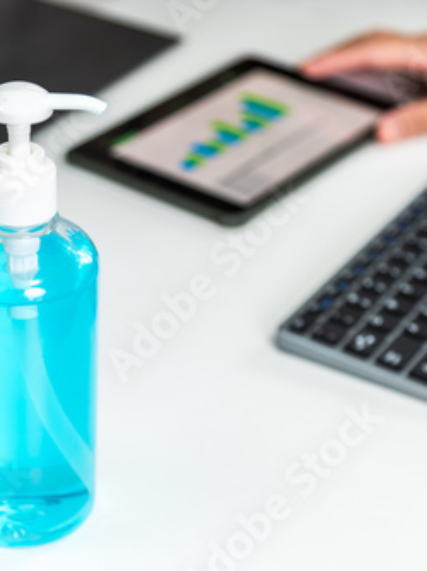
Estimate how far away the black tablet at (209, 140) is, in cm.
127.5
